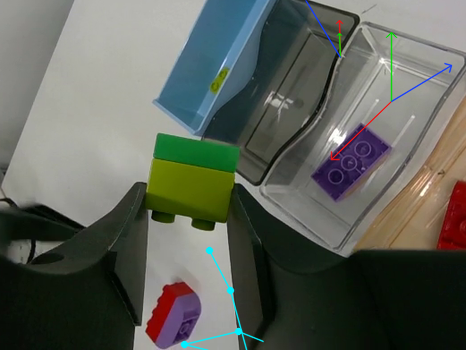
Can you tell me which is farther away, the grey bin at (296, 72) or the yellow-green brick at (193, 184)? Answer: grey bin
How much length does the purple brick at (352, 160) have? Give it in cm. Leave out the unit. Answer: 6.3
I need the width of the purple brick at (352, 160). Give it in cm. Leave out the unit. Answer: 3.1
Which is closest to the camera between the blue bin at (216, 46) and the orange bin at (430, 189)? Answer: orange bin
